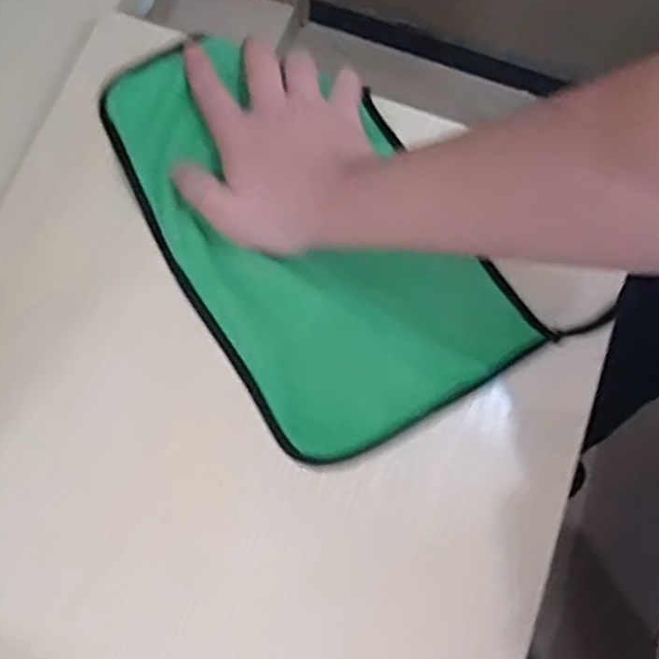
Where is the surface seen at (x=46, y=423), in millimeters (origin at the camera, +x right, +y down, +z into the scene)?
(-189, 63, 484)

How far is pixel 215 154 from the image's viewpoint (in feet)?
1.565

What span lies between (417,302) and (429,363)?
1.57 inches

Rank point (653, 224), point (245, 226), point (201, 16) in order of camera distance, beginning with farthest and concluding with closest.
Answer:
point (201, 16)
point (245, 226)
point (653, 224)

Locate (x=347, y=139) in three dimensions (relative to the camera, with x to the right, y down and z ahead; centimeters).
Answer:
(1.2, -12.1, 46.6)

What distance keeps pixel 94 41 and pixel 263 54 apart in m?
0.136

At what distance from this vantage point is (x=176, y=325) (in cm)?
51.0

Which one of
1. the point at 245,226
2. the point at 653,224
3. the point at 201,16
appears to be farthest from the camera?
the point at 201,16

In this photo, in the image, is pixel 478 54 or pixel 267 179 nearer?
pixel 267 179

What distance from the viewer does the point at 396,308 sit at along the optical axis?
46.1 cm

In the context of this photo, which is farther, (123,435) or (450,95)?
(450,95)

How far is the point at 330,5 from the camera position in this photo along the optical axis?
1053mm

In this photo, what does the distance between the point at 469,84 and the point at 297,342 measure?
0.765 metres

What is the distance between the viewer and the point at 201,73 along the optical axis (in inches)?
19.55

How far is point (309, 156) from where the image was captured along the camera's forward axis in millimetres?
460

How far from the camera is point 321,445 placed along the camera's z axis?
44.1 centimetres

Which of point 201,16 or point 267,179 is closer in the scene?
point 267,179

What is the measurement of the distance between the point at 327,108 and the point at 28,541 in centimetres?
33.2

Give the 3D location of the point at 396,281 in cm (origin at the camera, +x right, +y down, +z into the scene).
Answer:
(4.2, -3.0, 46.4)

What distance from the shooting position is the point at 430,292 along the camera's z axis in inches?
18.16

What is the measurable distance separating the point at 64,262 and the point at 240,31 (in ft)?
2.201

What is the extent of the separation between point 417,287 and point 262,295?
98mm

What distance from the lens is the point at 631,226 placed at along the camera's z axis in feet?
1.089
